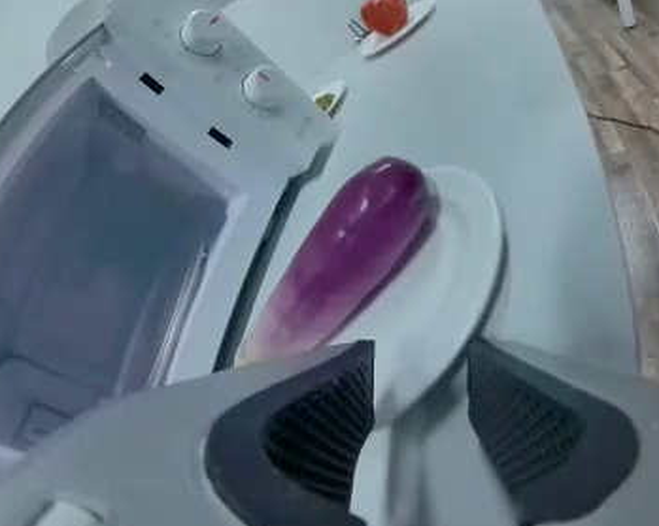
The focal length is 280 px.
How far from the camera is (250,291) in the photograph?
29.9 cm

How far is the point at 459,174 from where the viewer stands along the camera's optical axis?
0.137 meters

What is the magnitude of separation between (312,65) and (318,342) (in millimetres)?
2283

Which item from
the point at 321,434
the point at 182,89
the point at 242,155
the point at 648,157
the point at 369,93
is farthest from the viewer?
the point at 648,157

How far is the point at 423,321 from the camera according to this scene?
0.405ft

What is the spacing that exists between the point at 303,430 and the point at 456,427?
0.061 meters

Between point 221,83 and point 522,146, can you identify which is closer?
point 522,146

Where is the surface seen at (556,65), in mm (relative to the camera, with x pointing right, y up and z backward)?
(142, 130, -116)

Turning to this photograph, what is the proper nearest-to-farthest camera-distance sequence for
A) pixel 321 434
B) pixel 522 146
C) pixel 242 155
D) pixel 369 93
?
pixel 321 434
pixel 522 146
pixel 242 155
pixel 369 93

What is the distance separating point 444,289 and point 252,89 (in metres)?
0.246

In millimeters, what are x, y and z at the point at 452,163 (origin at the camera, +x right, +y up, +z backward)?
(76, 63, -161)

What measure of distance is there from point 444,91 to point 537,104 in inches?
3.95

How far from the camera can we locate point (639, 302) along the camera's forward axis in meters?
0.431

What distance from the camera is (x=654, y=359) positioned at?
0.376m

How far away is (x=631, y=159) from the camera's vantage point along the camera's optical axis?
49.6 centimetres

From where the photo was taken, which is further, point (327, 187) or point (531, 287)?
point (327, 187)

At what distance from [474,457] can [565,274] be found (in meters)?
0.081

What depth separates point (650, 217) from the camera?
43.4 centimetres

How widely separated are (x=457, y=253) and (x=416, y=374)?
57 millimetres

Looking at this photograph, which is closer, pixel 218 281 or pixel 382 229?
pixel 382 229

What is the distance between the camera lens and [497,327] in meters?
0.104

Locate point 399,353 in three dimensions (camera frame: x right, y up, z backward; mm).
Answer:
(29, -41, -126)

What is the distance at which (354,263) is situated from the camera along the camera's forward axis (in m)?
0.140
